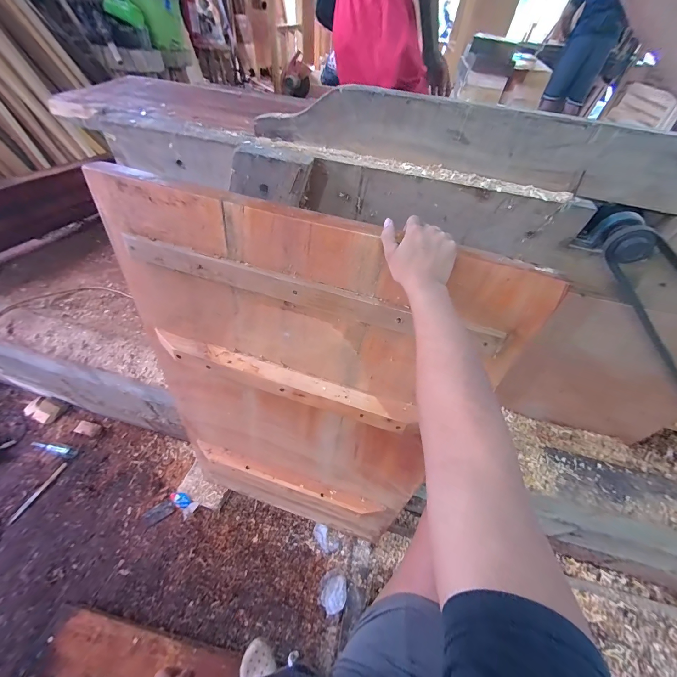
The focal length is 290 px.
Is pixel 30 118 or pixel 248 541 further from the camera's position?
pixel 30 118

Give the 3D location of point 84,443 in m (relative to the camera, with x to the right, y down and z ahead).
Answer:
(-1.270, 0.524, 1.438)

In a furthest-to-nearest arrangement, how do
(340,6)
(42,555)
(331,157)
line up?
(42,555) > (340,6) > (331,157)

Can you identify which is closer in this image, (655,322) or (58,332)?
(655,322)

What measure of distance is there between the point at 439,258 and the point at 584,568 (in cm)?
162.4

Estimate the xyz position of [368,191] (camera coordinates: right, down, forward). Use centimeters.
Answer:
(5.9, -29.5, 57.6)

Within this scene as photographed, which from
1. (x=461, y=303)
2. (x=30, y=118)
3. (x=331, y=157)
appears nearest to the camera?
(x=461, y=303)

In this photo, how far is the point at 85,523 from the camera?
48.74 inches

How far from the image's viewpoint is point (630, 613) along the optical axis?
1133mm

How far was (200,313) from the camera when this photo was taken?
629mm

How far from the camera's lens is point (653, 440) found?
96.5 cm

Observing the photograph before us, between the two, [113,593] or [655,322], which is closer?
[655,322]

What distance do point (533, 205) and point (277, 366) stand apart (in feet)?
1.95

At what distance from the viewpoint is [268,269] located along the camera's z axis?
0.51 meters

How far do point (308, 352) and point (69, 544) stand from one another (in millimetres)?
1447

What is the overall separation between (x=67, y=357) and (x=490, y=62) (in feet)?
7.91

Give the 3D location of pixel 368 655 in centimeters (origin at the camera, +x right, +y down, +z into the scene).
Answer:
(3.9, 41.9, 38.0)

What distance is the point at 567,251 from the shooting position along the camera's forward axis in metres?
0.57

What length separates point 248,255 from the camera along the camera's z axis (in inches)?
19.75

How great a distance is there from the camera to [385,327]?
512mm

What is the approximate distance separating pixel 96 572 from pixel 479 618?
5.313 feet

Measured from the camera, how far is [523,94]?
1.61 metres

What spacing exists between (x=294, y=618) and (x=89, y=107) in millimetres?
1693
